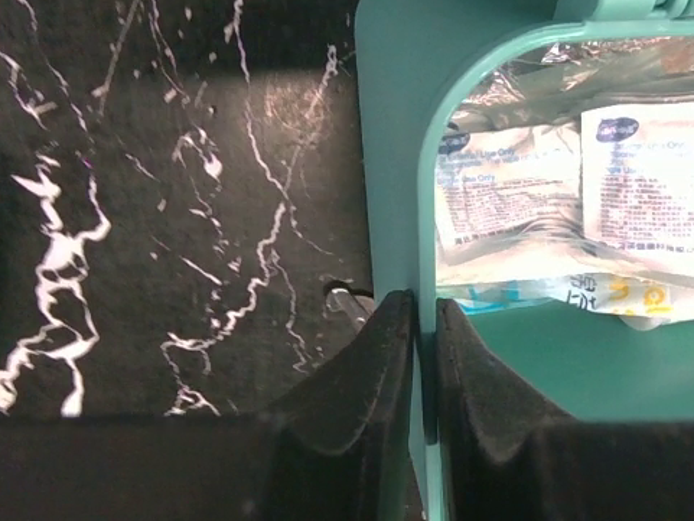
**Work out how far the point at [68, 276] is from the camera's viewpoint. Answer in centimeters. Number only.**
24.6

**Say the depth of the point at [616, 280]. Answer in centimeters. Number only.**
19.0

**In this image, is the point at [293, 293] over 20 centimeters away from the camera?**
yes

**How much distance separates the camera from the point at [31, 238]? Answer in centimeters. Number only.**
23.6

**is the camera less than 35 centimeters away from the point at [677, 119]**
yes

